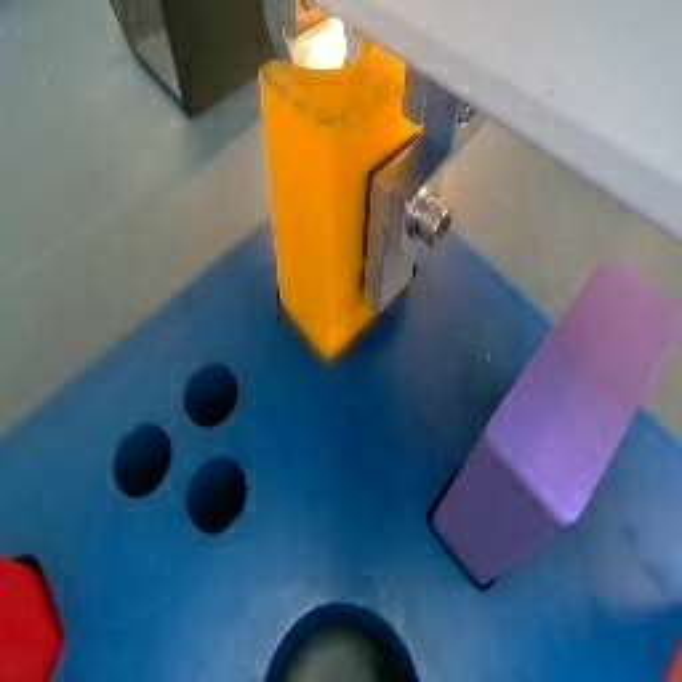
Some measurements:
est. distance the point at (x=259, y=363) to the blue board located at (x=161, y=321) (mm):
41
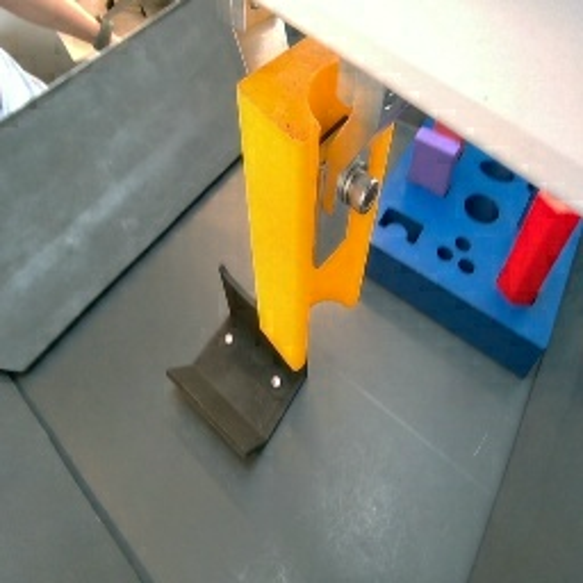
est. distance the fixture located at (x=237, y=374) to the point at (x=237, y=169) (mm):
301
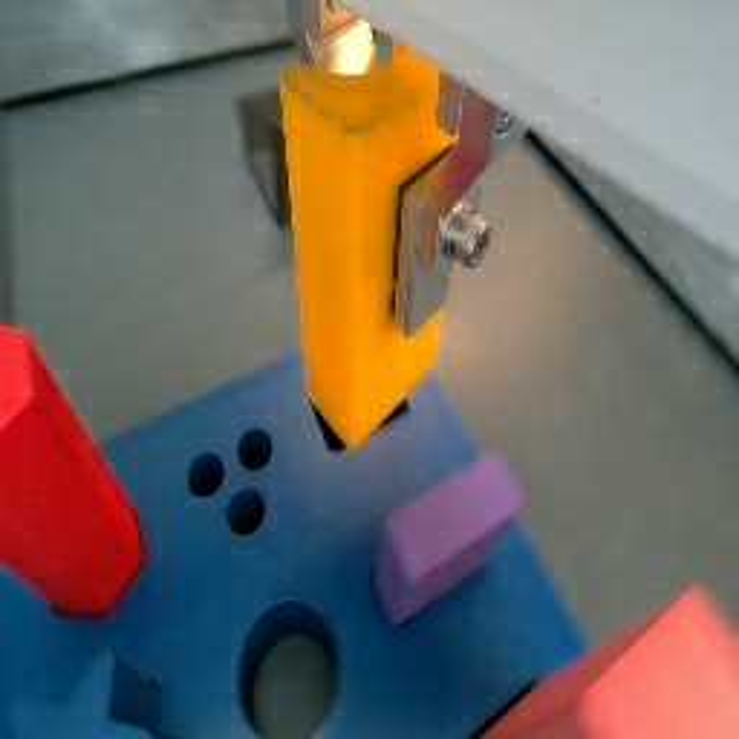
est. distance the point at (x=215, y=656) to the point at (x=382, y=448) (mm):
108
